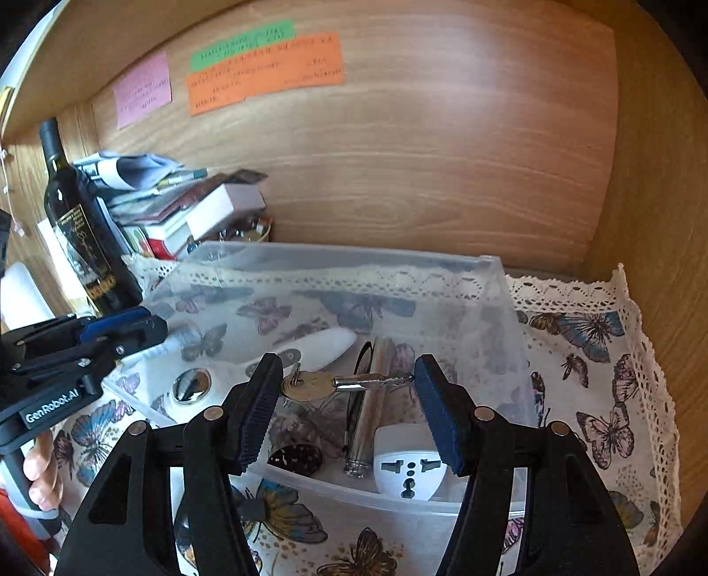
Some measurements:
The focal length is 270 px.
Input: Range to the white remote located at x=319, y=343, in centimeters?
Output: Roughly 19.9 cm
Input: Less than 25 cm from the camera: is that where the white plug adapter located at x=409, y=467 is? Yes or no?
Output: Yes
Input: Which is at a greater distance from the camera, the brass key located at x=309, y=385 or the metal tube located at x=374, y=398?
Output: The metal tube
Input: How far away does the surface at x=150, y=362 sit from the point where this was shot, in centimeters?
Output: Roughly 20.7 cm
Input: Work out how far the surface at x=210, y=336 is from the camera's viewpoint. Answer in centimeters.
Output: Roughly 23.5 cm
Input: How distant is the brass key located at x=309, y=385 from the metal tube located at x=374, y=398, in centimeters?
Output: Roughly 6.7 cm
